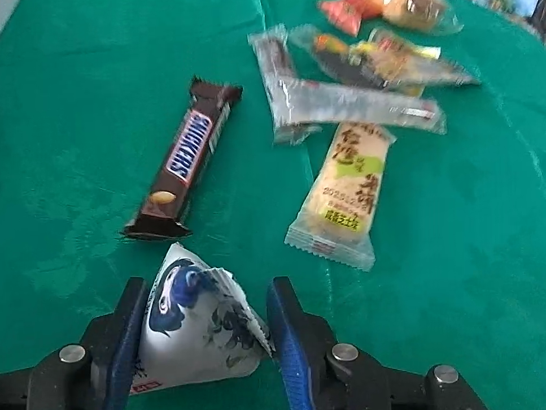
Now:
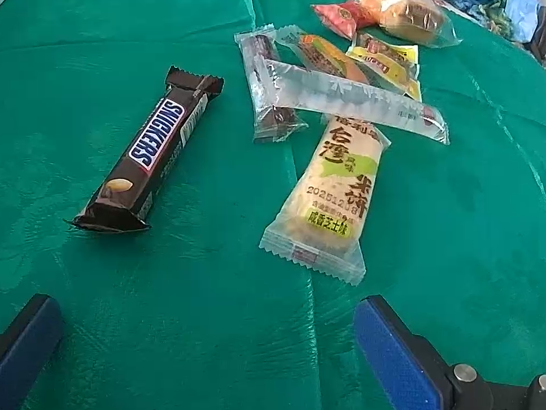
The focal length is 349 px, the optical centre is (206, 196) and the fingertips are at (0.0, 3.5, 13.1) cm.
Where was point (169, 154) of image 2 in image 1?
[201, 164]
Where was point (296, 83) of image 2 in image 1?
[306, 99]
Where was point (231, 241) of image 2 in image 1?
[260, 238]
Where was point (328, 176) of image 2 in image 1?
[341, 177]
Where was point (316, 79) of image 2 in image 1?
[324, 94]
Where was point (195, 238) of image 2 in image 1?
[228, 238]
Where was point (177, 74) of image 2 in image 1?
[199, 85]
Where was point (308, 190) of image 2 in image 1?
[324, 191]
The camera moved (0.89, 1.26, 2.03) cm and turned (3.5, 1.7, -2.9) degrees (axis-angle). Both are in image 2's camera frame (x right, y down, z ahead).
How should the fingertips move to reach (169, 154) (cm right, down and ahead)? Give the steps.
Match in image 1: (201, 164)
Lens distortion: small
Corrected for the turn = (201, 164) rotated by (-3.5, -1.7, 2.9) degrees = (192, 185)
Parallax in y = 185 - 154 = 31 px
Pixels from centre = 185 - 196 = -11 px
Depth = (focal length * move down - pixels from centre * move ahead) / parallax = (349 * 1.26 - (-11) * 2.03) / 31 = (439.74 - (-22.33)) / 31 = 462.07 / 31 = 14.9 cm
Right of the camera = (x - centre x) * depth / focal length = (169 - 206) * 14.9 / 349 = -1.6 cm
Down from the camera = (y - centre y) * depth / focal length = (154 - 196) * 14.9 / 349 = -1.8 cm
Offset = (right, down, depth) - fingertips = (-1.6, -1.8, 14.9) - (0.0, 3.5, 13.1) = (-1.6, -5.3, 1.8) cm
Is that point where the fingertips would close? no
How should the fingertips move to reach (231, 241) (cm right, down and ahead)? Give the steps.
Match in image 1: (260, 238)
Lens distortion: small
Corrected for the turn = (260, 238) rotated by (-3.5, -1.7, 2.9) degrees = (247, 262)
Parallax in y = 262 - 241 = 21 px
Pixels from centre = 262 - 196 = 66 px
Depth = (focal length * move down - pixels from centre * move ahead) / parallax = (349 * 1.26 - 66 * 2.03) / 21 = (439.74 - 133.98) / 21 = 305.76 / 21 = 14.6 cm
Right of the camera = (x - centre x) * depth / focal length = (231 - 206) * 14.6 / 349 = 1.0 cm
Down from the camera = (y - centre y) * depth / focal length = (241 - 196) * 14.6 / 349 = 1.9 cm
Offset = (right, down, depth) - fingertips = (1.0, 1.9, 14.6) - (0.0, 3.5, 13.1) = (1.0, -1.6, 1.5) cm
Is that point where the fingertips would close? no
